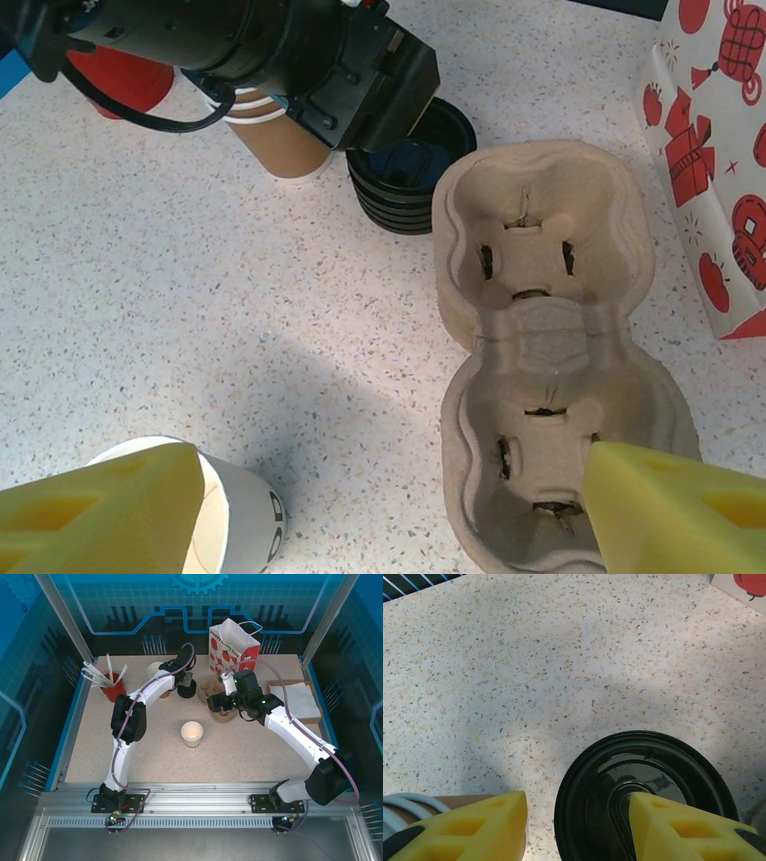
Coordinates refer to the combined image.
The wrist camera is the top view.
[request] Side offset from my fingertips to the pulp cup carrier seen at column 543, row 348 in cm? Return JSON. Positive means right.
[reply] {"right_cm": 7.1}
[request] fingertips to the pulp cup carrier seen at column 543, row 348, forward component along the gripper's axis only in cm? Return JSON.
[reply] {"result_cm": 11.3}
